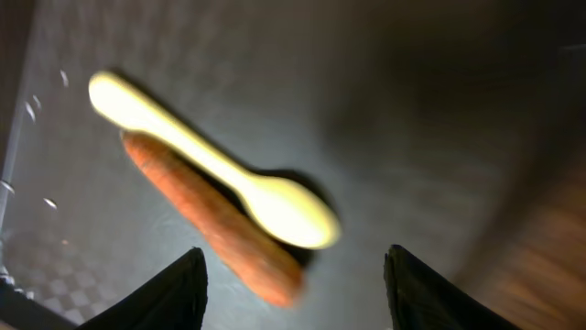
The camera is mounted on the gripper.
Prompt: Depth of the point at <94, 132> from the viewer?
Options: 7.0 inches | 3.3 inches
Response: 7.0 inches

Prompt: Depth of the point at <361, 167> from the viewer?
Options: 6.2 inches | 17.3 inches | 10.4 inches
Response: 6.2 inches

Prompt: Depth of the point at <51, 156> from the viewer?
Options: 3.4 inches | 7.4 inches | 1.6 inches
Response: 7.4 inches

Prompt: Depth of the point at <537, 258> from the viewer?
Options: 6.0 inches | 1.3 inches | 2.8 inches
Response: 6.0 inches

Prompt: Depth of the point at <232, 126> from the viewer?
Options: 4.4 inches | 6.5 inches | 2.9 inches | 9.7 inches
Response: 6.5 inches

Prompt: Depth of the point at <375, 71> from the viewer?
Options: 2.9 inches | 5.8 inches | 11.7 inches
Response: 5.8 inches

